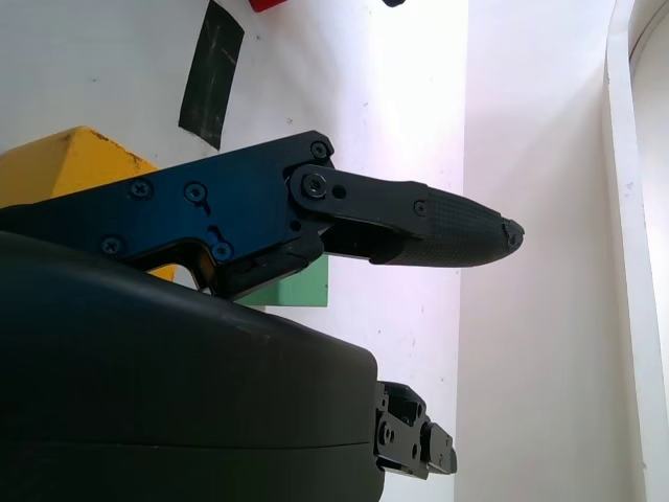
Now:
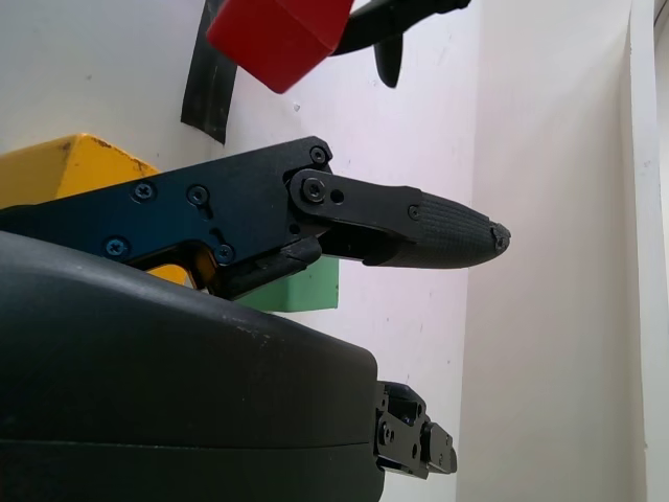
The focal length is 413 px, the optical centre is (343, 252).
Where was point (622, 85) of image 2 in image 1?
[603, 113]
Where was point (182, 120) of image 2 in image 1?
[180, 125]
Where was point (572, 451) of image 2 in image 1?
[570, 477]
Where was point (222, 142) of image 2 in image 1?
[217, 148]
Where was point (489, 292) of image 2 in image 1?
[482, 314]
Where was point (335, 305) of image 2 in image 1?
[324, 304]
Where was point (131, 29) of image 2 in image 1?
[134, 38]
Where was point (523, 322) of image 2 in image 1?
[516, 345]
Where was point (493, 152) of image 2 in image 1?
[483, 177]
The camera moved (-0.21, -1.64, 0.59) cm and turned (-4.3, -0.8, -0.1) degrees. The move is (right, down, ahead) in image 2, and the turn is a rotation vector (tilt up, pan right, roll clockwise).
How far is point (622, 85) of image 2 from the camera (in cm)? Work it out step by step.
In image 1: (603, 113)
Lens distortion: small
Without the rotation = (603, 113) rotated by (4.3, 0.8, 0.1) degrees = (619, 77)
Parallax in y = 77 − 85 = -8 px, too small to triangulate
Depth ≈ 78.3 cm
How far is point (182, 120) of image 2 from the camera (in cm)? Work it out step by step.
In image 1: (180, 125)
Lens distortion: small
Without the rotation = (180, 125) rotated by (4.3, 0.8, 0.1) degrees = (183, 91)
Parallax in y = 91 − 120 = -29 px
Pixels from centre = 91 − 252 = -161 px
Depth = (focal length × move down − pixels from centre × move ahead) ÷ parallax = (413 × (-1.64) − (-161) × 0.59) ÷ (-29) = (-677.32 − (-94.99)) ÷ (-29) = -582.33 ÷ (-29) = 20.1 cm
